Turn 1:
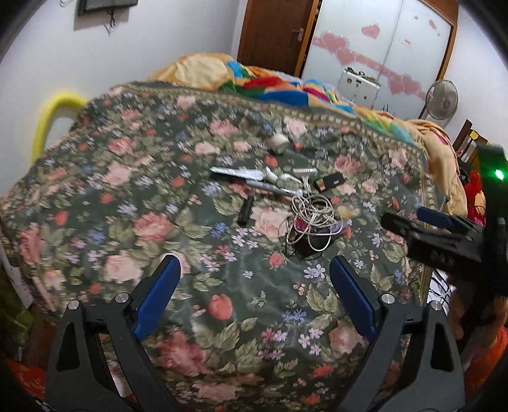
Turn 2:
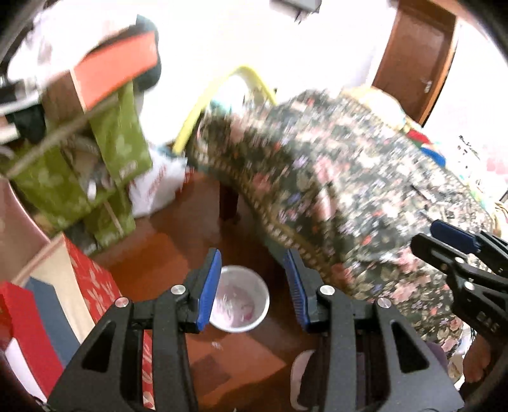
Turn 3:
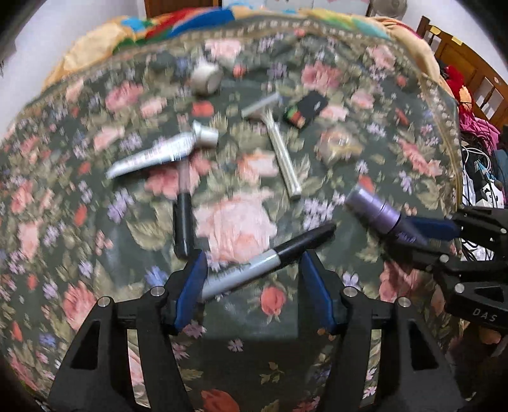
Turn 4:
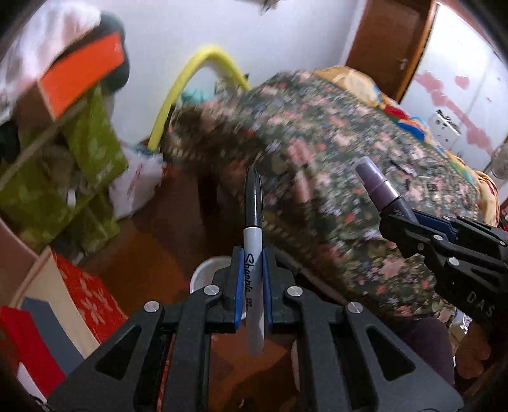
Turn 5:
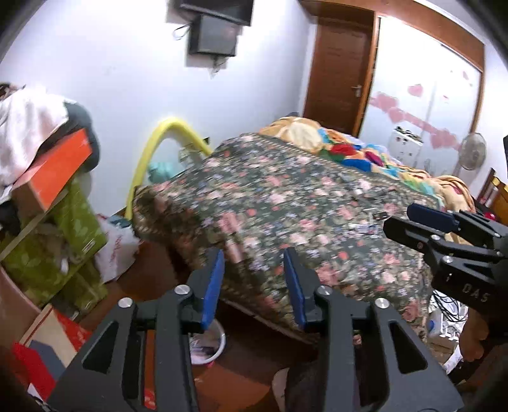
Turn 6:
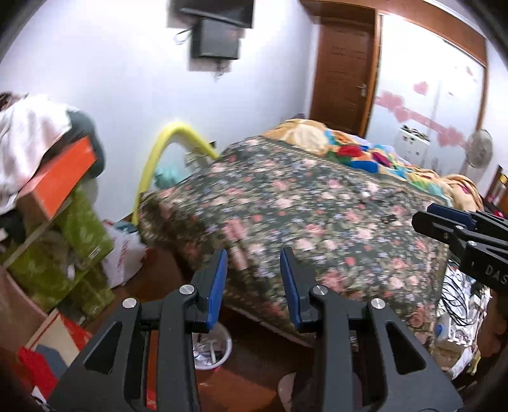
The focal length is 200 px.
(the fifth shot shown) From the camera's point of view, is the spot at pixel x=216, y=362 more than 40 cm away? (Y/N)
Y.
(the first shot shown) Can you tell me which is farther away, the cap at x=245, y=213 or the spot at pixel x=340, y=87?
The spot at pixel x=340, y=87.
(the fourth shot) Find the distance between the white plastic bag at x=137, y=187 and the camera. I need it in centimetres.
71.6 cm.
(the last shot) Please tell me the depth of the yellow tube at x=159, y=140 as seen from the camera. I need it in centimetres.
103.1 cm.
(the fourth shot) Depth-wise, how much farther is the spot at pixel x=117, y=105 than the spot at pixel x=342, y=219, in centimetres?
31.0 cm.
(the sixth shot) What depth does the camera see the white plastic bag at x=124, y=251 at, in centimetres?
75.6 cm.
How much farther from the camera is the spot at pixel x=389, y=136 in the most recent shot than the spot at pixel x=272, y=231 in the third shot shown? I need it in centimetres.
163.2 cm.
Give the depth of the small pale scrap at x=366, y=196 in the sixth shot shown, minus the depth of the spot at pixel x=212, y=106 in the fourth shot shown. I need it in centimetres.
18.5 cm.
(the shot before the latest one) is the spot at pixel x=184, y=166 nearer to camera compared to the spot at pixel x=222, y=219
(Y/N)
N.
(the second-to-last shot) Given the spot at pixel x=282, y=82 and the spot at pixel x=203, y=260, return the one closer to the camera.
The spot at pixel x=203, y=260.
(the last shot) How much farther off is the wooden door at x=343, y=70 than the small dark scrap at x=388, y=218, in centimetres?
158.2 cm.
